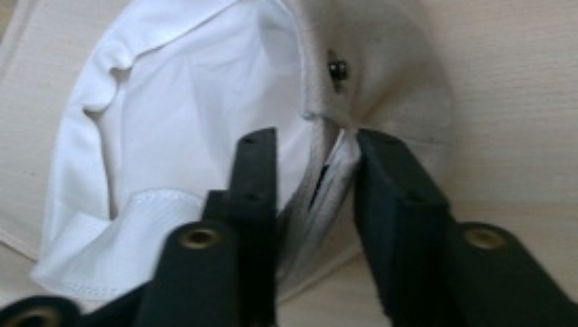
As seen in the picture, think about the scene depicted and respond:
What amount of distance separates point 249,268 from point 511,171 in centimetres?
11.9

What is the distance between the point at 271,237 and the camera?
2.94 inches

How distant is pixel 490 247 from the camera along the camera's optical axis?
6.9 centimetres

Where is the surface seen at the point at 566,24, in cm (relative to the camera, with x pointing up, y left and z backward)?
(5.0, -9.9, -16.2)

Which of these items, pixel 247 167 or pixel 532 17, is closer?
pixel 247 167

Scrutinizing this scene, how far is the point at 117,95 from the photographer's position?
226 millimetres

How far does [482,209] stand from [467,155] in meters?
0.020

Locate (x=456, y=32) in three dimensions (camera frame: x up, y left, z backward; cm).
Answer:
(5.2, -6.6, -18.0)

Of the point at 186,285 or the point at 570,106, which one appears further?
the point at 570,106

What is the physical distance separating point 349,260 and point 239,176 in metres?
0.102

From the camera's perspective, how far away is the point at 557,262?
0.485 feet

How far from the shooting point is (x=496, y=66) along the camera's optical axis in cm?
17.0

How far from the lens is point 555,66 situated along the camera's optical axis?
161mm

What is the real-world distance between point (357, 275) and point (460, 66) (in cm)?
8.9

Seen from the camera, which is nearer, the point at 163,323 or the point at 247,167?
the point at 163,323

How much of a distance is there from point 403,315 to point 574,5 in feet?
0.472

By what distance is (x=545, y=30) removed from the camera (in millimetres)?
165

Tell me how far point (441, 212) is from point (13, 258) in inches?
8.46

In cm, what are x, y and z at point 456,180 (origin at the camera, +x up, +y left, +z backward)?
(-0.6, -6.0, -16.7)

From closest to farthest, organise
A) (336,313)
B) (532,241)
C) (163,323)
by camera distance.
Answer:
1. (163,323)
2. (532,241)
3. (336,313)

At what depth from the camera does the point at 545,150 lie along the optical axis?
0.513ft

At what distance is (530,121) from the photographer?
16.0 cm

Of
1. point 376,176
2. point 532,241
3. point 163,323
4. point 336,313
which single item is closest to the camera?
point 163,323
